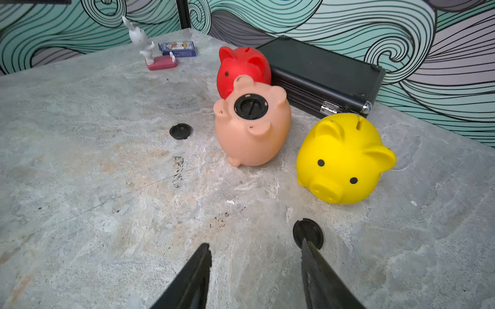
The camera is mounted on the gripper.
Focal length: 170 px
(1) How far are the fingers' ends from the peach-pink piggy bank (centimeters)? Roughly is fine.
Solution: approx 16 cm
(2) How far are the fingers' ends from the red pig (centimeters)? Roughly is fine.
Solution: approx 28 cm
